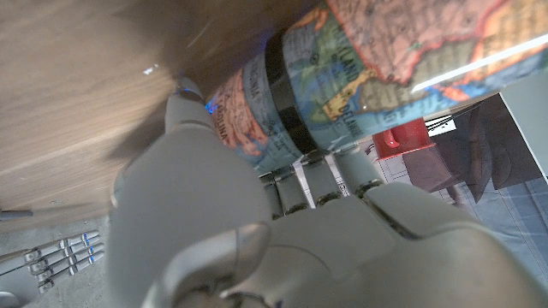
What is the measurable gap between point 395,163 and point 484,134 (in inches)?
11.61

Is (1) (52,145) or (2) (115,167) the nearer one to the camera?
(1) (52,145)

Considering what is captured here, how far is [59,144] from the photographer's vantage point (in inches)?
5.96

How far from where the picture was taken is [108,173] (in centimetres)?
25.6

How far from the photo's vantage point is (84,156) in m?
0.19

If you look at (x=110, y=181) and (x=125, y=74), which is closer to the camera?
(x=125, y=74)

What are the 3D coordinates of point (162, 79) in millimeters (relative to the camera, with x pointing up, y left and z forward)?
(44, 64, 112)

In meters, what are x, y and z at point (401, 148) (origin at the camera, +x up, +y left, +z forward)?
(0.017, -0.208, 0.304)

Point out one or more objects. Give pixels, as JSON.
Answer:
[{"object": "roll", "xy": [360, 77]}]

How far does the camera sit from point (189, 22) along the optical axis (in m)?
0.08

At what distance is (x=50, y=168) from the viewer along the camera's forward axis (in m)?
0.19

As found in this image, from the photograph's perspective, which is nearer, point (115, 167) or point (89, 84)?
point (89, 84)

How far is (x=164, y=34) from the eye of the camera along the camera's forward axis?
0.09 meters

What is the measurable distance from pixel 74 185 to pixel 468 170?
101.6cm

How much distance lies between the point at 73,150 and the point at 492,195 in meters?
1.01

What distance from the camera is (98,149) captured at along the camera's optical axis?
179 millimetres

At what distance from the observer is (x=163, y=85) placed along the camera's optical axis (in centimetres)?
11.7

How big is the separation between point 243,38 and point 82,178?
0.29m
